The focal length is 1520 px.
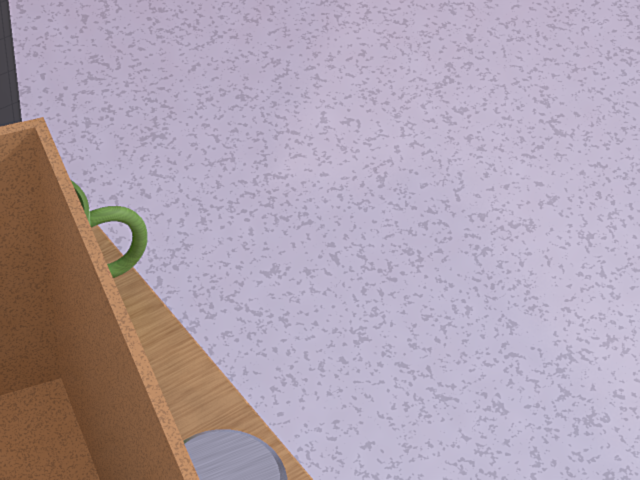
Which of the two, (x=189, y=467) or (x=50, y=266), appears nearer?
(x=189, y=467)

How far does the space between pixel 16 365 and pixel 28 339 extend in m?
0.023

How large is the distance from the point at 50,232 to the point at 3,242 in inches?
1.15

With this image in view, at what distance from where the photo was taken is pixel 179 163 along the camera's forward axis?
2.385 meters

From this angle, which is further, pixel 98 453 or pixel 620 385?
pixel 620 385

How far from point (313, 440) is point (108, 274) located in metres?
1.349

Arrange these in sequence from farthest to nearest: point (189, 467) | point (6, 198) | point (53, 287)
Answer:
point (53, 287) > point (6, 198) > point (189, 467)

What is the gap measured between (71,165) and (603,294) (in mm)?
837

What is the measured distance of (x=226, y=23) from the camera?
103.06 inches

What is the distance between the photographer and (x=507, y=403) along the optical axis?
6.932ft

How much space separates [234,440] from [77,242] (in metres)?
0.131

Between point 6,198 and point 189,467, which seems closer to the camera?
point 189,467

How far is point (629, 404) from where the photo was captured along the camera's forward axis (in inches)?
83.67

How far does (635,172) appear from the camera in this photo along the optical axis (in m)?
2.436

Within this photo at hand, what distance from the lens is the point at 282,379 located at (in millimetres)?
2116

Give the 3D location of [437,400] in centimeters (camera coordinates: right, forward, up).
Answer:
(16.3, 210.9, -22.2)

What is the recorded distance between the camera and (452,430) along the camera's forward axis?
2.076 m

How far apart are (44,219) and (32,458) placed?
6.24 inches

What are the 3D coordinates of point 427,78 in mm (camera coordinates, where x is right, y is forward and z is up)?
(180, 2556, 271)

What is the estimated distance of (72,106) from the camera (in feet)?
8.056

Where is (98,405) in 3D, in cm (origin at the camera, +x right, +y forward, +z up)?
(-12.1, 83.4, -9.1)

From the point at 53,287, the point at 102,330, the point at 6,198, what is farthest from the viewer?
the point at 53,287

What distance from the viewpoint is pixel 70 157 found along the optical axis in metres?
2.378
